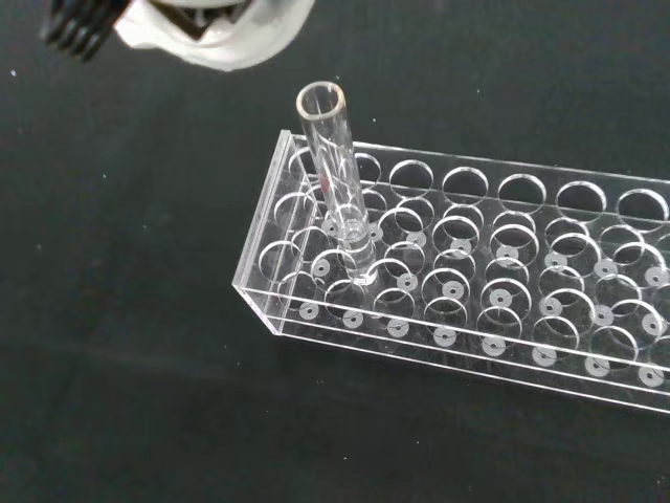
Could you figure out which of the rack at (471, 304) and the tube at (337, 178) is farther away?

The rack

Could you figure out which of the spot at pixel (593, 455) and the spot at pixel (629, 198) is farther away?

The spot at pixel (629, 198)

Could you figure out which of the spot at pixel (194, 73) and the spot at pixel (112, 480) is farther away?

The spot at pixel (194, 73)

Could you figure out which of the spot at pixel (605, 233) and the spot at pixel (409, 52) is farther away?

The spot at pixel (409, 52)

